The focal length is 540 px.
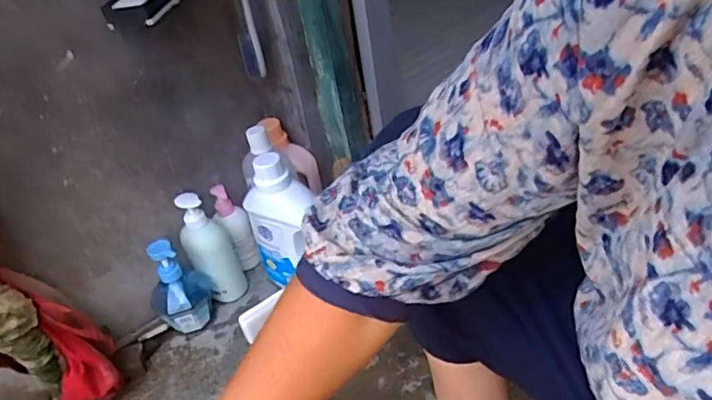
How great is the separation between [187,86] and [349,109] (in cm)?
31.8

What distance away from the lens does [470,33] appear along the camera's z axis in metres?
1.345

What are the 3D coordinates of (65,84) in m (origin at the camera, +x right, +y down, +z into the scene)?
(-0.421, -0.167, 0.787)

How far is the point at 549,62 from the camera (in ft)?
0.809

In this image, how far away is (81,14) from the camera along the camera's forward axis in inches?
30.49

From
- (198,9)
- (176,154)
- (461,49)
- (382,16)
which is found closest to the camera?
(198,9)

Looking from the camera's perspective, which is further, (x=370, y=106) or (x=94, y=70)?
(x=370, y=106)

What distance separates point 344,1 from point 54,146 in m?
0.570

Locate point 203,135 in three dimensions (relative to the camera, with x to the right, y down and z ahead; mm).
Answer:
(-287, -121, 1022)

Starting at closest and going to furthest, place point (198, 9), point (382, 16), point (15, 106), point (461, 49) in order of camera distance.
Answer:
point (15, 106) → point (198, 9) → point (382, 16) → point (461, 49)

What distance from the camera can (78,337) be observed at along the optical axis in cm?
81.4

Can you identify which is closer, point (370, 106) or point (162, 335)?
point (162, 335)

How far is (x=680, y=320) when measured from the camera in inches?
8.70

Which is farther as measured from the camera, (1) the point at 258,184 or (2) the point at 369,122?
(2) the point at 369,122

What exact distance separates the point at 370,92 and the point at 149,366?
678 millimetres

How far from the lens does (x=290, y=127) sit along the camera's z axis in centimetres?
109.3

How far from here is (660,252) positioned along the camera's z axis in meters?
0.223

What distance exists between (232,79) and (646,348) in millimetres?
915

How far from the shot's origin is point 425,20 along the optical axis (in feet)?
3.922

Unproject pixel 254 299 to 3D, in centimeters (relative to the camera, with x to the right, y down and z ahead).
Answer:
(-19.1, 18.7, 101.9)

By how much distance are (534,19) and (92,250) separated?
2.748ft

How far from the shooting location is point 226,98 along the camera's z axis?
40.67 inches

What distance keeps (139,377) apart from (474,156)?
828 mm
